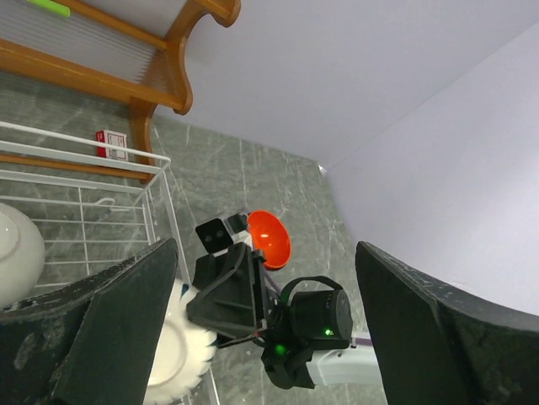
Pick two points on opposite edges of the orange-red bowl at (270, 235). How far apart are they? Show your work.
Physical span ≈ 11.5 cm
Opposite edges: (261, 210), (280, 268)
Apparent span = √((280 − 261)² + (268 − 210)²) = 61 px
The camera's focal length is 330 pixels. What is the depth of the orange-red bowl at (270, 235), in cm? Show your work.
Distance = focal length × physical span / apparent span = 330 × 11.5 / 61 = 62.2 cm
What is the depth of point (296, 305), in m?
0.39
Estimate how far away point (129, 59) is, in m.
0.54
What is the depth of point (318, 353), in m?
0.41
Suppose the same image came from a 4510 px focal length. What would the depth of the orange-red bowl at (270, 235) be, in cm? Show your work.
Distance = focal length × physical span / apparent span = 4510 × 11.5 / 61 = 850.2 cm
